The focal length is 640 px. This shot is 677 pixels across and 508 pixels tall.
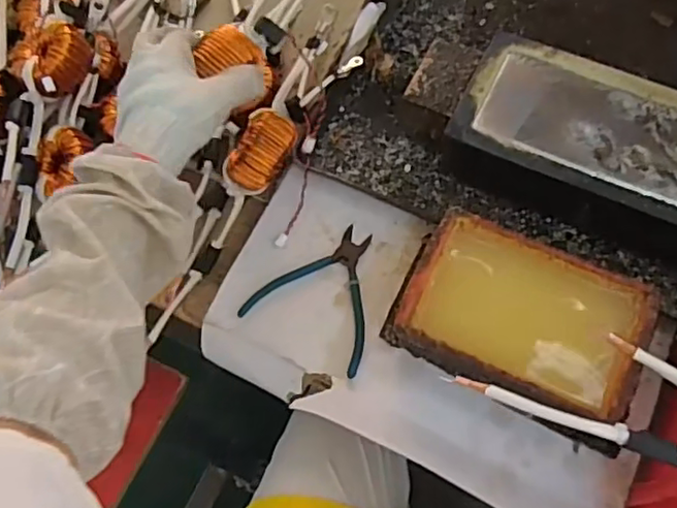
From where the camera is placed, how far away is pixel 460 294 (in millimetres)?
566

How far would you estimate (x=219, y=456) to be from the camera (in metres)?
1.072

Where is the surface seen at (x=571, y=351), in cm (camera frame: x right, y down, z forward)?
(19.5, 8.2, 53.4)

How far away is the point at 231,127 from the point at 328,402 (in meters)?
0.322

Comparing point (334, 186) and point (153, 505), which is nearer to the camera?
point (334, 186)

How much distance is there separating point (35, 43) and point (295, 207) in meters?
0.323

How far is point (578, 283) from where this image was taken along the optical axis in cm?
56.1

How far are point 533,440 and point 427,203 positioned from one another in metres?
0.251

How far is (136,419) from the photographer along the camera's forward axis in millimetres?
659

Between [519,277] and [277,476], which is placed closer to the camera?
[519,277]

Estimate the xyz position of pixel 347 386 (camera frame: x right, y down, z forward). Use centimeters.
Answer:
(0.8, 12.2, 59.3)

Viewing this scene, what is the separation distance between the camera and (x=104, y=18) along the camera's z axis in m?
0.762

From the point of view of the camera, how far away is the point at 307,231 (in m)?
0.662

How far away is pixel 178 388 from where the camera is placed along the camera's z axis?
69.6cm

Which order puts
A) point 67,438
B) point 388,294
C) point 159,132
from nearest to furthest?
point 67,438, point 159,132, point 388,294

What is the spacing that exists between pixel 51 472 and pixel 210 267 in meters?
0.364

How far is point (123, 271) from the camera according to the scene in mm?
422

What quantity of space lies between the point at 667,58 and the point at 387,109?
0.320 metres

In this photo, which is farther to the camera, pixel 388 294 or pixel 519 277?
pixel 388 294

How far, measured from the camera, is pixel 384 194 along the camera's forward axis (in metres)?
0.670

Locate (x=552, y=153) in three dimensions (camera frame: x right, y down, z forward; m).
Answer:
(0.198, -0.093, 0.590)

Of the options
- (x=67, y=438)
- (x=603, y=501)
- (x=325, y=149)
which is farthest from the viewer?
(x=325, y=149)

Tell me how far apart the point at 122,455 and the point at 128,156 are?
0.346m
